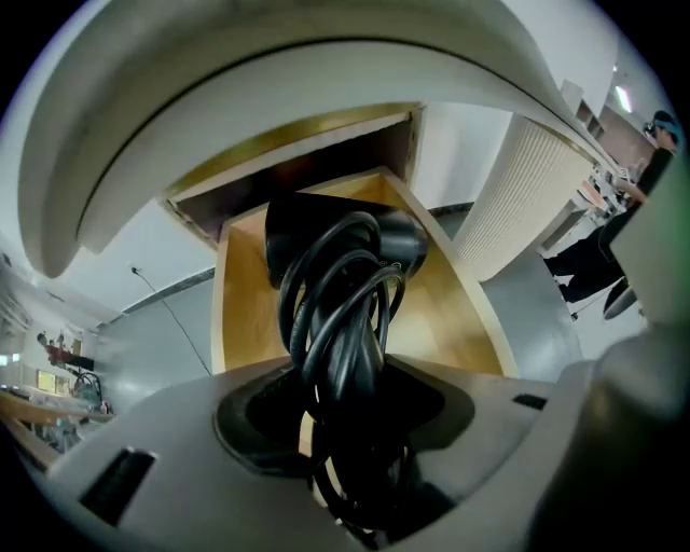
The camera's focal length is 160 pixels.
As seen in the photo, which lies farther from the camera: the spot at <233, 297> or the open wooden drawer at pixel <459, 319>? spot at <233, 297>
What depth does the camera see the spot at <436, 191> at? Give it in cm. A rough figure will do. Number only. 76
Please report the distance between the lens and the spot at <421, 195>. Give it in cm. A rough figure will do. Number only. 77
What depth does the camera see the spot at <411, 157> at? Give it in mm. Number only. 154
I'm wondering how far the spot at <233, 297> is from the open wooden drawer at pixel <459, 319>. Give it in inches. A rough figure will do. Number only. 9
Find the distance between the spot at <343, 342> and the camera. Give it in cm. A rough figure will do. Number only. 9
